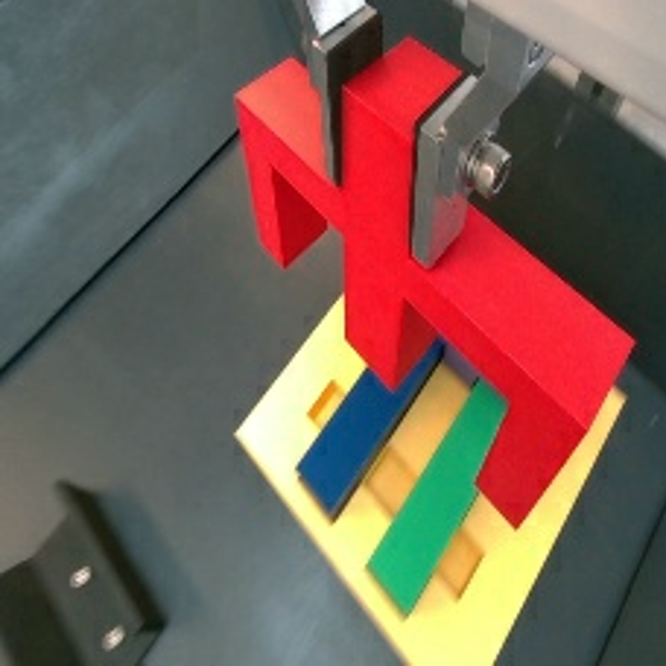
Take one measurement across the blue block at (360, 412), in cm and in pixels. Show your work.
True size ≈ 4.2 cm
Opposite edges: (342, 400), (390, 432)
Size in pixels = √((390 − 342)² + (432 − 400)²) = 58 px
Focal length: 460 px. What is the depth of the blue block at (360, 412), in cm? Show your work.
Depth = focal length × true size / size in pixels = 460 × 4.2 / 58 = 33.3 cm
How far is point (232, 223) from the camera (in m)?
0.515
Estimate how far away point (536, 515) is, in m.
0.346
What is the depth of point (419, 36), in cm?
44.6
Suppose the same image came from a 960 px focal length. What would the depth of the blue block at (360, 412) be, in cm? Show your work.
Depth = focal length × true size / size in pixels = 960 × 4.2 / 58 = 69.5 cm
